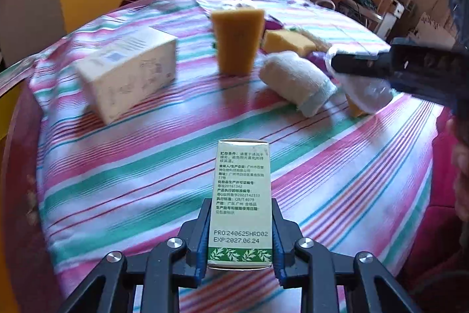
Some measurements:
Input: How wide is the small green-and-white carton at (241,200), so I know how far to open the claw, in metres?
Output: ~0.029 m
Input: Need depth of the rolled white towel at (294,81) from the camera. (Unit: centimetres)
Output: ~18.2 cm
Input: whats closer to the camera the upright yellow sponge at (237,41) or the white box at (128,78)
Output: The white box
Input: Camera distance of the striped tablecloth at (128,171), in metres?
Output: ~0.138 m
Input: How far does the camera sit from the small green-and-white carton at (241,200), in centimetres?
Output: ~9.7 cm
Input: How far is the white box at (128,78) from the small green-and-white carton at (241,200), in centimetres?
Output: ~14.0 cm
